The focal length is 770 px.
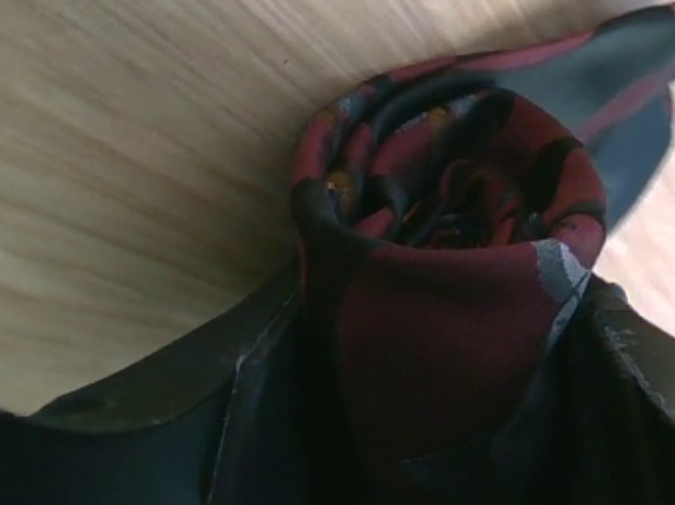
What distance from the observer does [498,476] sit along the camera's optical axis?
0.341 ft

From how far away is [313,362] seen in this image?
114 mm

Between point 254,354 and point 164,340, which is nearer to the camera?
point 254,354

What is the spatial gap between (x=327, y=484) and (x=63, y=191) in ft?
0.182

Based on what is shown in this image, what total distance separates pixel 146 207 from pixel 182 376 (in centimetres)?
4.0

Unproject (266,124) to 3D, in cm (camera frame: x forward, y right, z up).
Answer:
(12.9, -1.1, 2.1)

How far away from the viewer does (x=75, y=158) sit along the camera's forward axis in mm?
109

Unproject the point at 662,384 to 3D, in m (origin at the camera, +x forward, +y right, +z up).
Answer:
(0.081, 0.035, -0.014)

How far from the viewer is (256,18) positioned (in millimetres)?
117

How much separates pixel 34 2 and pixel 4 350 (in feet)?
0.162

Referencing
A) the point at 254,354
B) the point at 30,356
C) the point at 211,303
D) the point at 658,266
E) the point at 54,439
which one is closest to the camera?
the point at 54,439

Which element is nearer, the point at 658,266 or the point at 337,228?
the point at 337,228

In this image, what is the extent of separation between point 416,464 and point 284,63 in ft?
0.213

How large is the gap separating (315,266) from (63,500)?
0.184 ft

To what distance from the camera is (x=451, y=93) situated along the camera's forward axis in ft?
0.470

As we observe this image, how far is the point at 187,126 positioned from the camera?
11.9 cm

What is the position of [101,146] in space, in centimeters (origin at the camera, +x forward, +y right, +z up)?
(11.0, -3.2, 1.5)

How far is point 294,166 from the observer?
0.121 meters

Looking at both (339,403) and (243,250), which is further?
(243,250)

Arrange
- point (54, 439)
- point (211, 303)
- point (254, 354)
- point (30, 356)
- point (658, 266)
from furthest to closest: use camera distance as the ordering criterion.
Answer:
1. point (658, 266)
2. point (211, 303)
3. point (30, 356)
4. point (254, 354)
5. point (54, 439)

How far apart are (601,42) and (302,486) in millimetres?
119

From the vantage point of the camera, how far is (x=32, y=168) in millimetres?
105

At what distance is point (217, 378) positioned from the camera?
0.285ft
